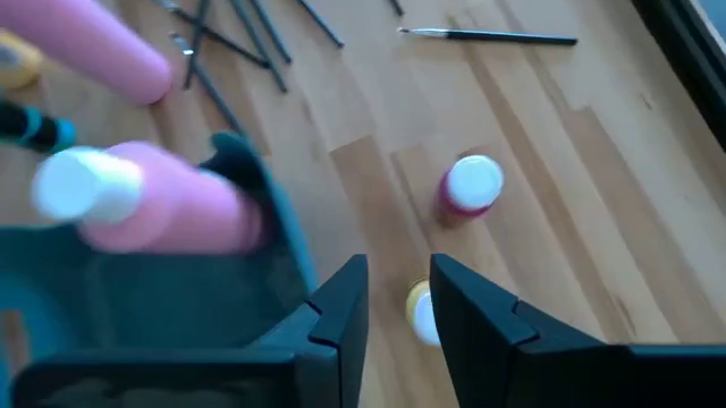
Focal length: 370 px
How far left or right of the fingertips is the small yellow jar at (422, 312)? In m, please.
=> 0.016 m right
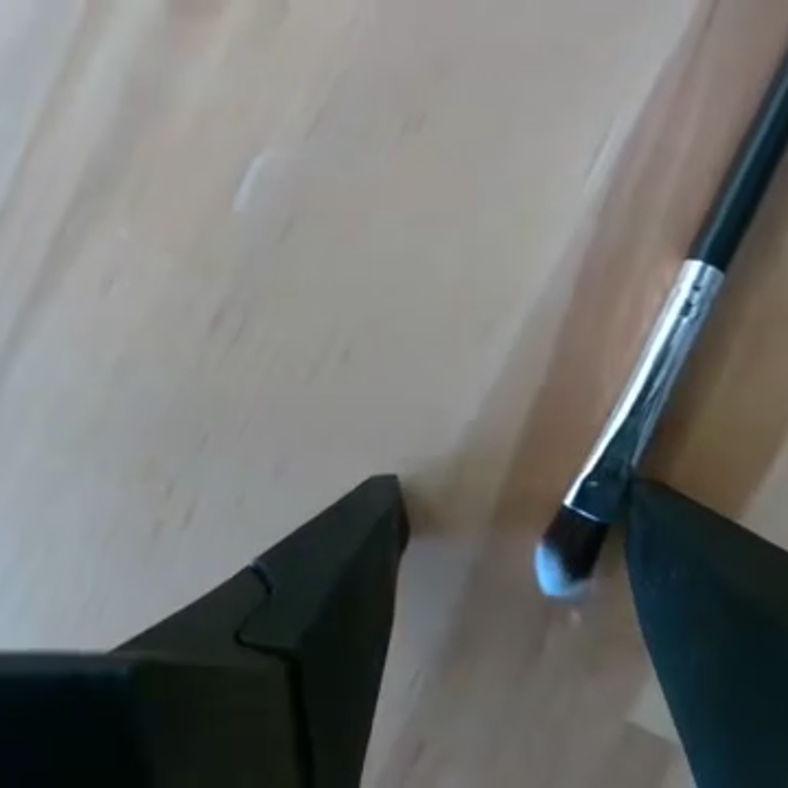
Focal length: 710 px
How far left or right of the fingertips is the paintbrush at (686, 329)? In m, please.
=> 0.024 m right
